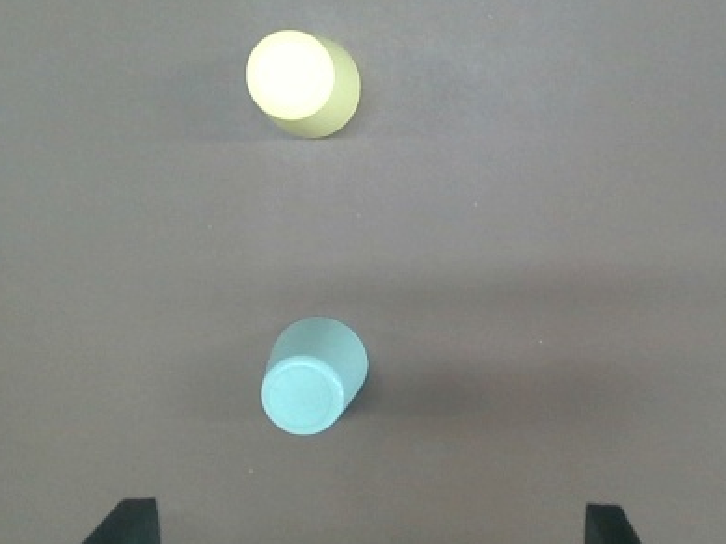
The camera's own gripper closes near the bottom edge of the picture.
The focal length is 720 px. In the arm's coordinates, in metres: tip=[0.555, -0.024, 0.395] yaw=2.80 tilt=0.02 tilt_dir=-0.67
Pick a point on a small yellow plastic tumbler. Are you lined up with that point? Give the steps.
Small yellow plastic tumbler: at (300, 77)
Where the gripper would land: (420, 279)
Error right in the picture ~ -0.072 m
Error up in the picture ~ 0.143 m
Picture right, in the arm's axes = (cos(yaw), sin(yaw)) = (cos(2.80), sin(2.80)) = (-0.942, 0.335)
Picture up, in the arm's axes = (-sin(yaw), cos(yaw)) = (-0.335, -0.942)
Move = error right * picture right + error up * picture up = -0.072 * (-0.942, 0.335) + 0.143 * (-0.335, -0.942) = (0.020, -0.159) m
Target = tip + move = (0.555, -0.024) + (0.020, -0.159) = (0.575, -0.183) m
Distance to move = sqrt(0.020**2 + (-0.159)**2) = 0.160 m
Lined up (within 0.02 m)? 0.160 >= 0.02, so no
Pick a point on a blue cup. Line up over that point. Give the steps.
Blue cup: at (317, 367)
Where the gripper would land: (420, 279)
Error right in the picture ~ -0.067 m
Error up in the picture ~ -0.047 m
Picture right, in the arm's axes = (cos(yaw), sin(yaw)) = (cos(2.80), sin(2.80)) = (-0.942, 0.335)
Picture up, in the arm's axes = (-sin(yaw), cos(yaw)) = (-0.335, -0.942)
Move = error right * picture right + error up * picture up = -0.067 * (-0.942, 0.335) + (-0.047) * (-0.335, -0.942) = (0.079, 0.022) m
Target = tip + move = (0.555, -0.024) + (0.079, 0.022) = (0.634, -0.002) m
Distance to move = sqrt(0.079**2 + 0.022**2) = 0.082 m
Lined up already (within 0.02 m)? 0.082 >= 0.02, so no
